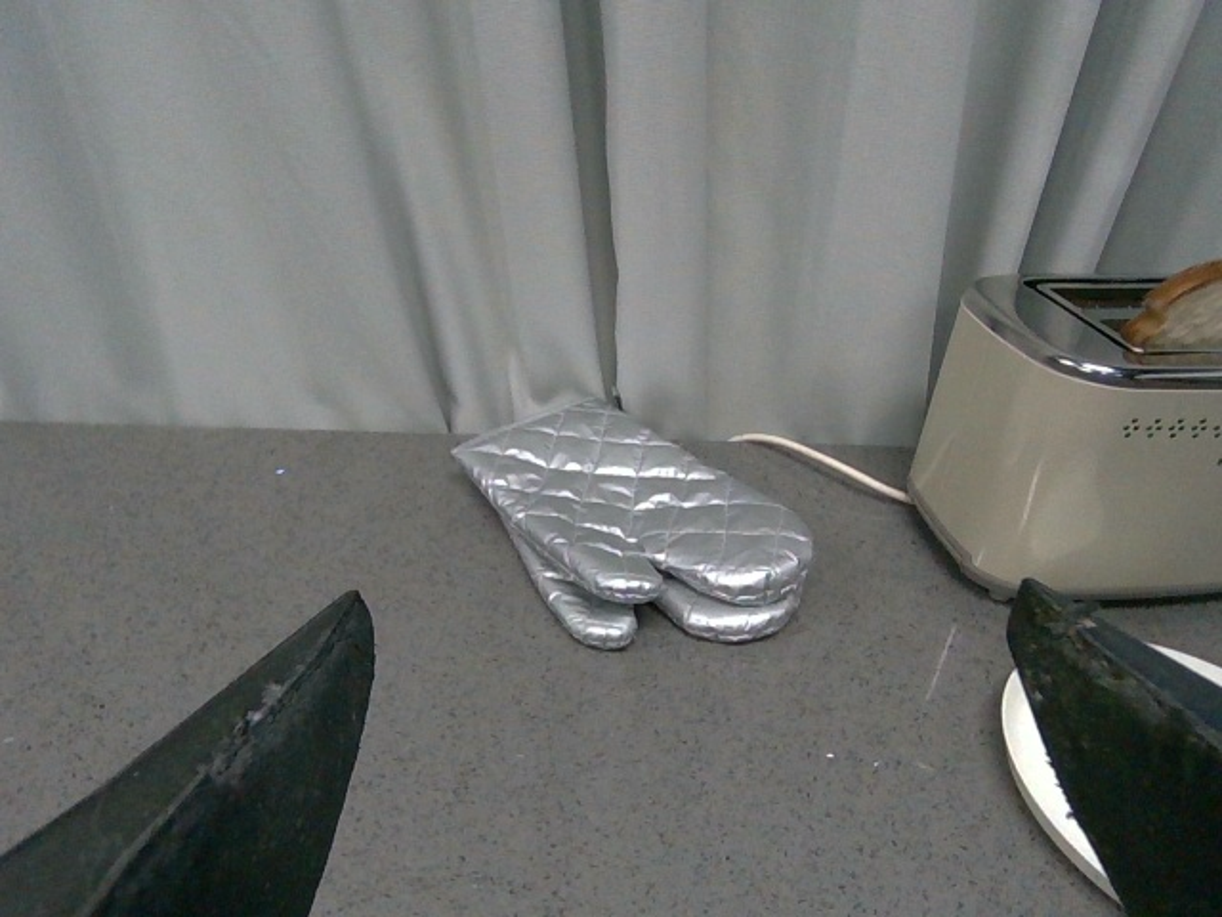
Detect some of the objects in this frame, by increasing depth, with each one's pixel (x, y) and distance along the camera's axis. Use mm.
1. bread slice: [1182, 312], 431 mm
2. beige toaster: [1062, 453], 449 mm
3. silver oven mitt: [594, 621], 471 mm
4. silver oven mitt: [611, 509], 546 mm
5. grey curtain: [724, 218], 584 mm

